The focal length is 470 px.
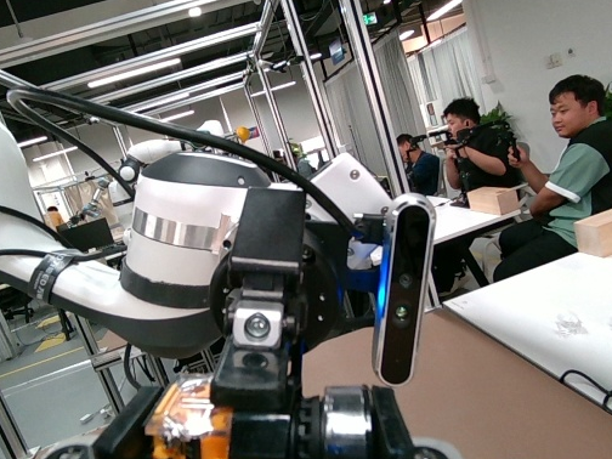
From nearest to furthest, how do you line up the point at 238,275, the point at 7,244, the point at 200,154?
1. the point at 238,275
2. the point at 200,154
3. the point at 7,244

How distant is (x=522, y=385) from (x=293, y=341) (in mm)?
865

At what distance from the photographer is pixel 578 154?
6.710 ft

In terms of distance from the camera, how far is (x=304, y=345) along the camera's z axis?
253 millimetres

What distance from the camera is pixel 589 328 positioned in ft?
3.258

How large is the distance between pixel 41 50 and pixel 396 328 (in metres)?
2.012

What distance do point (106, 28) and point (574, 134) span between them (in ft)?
6.733

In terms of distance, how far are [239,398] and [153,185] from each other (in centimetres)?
20.0

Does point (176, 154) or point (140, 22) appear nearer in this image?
point (176, 154)

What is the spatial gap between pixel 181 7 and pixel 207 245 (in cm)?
181.6

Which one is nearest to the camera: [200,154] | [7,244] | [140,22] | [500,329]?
[200,154]

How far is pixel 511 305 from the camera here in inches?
47.32

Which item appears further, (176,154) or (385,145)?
(385,145)

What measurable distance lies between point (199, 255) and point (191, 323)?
49mm

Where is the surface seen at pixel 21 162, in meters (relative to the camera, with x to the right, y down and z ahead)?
(-0.244, -0.058, 0.397)

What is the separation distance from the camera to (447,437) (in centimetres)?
80.4

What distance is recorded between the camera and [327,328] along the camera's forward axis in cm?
25.9

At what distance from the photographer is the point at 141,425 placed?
132mm

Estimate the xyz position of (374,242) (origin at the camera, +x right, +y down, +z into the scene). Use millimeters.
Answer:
(36, 7, 251)

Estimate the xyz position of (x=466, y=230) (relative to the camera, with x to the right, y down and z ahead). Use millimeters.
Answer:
(712, 3, 2087)

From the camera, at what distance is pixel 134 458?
0.127 meters

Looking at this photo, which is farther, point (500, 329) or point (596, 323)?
point (500, 329)

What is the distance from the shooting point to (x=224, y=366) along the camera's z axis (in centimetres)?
14.7
